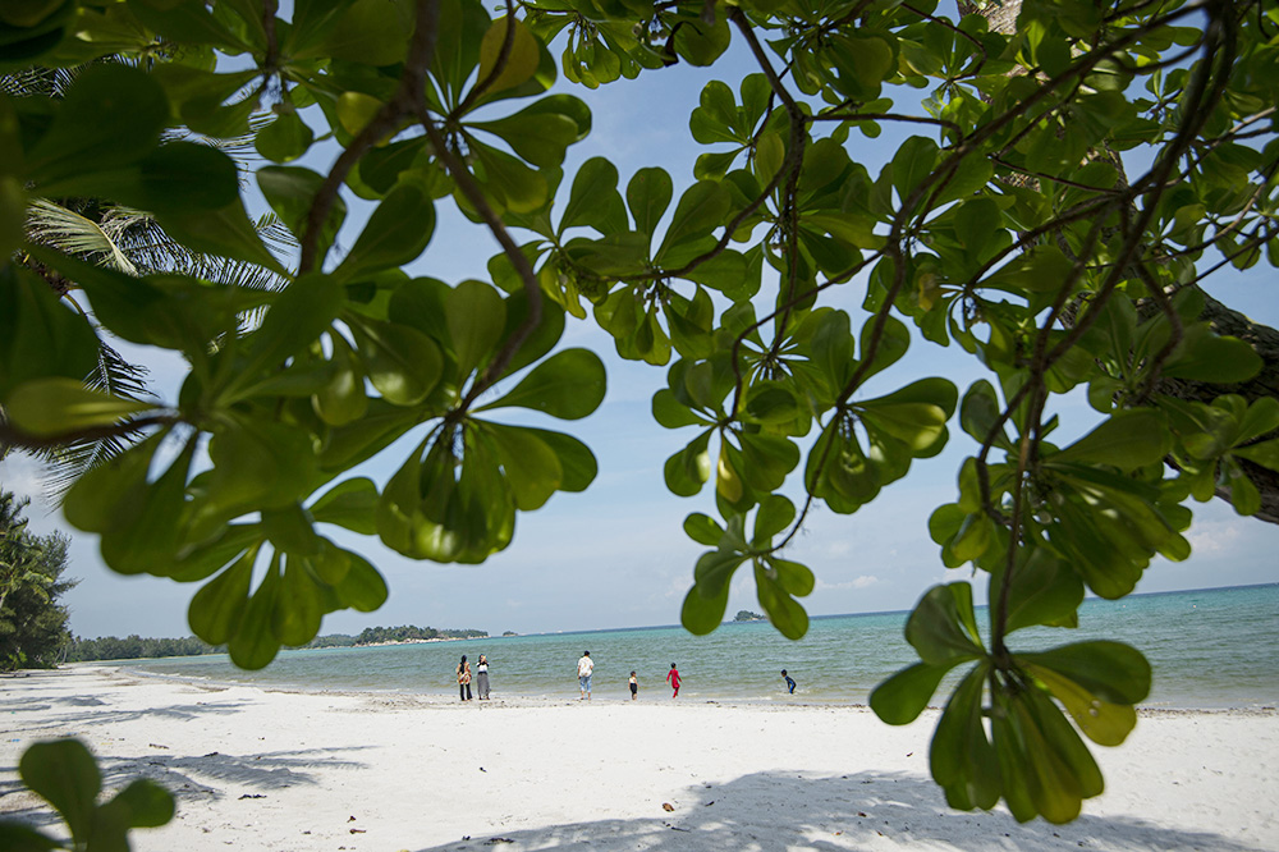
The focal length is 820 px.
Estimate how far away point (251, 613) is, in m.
0.738
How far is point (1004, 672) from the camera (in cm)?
72.7
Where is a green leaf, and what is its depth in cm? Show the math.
Pixel: (966, 749)
Edges: (965, 676), (967, 810)
Apparent span = sqrt((967 - 965)**2 + (810 - 676)**2) = 134 px
Actual span ~ 12.0 cm
Distance = focal length * actual span / apparent span = 820 * 12.0 / 134 = 73.4 cm
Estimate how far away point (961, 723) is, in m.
0.732
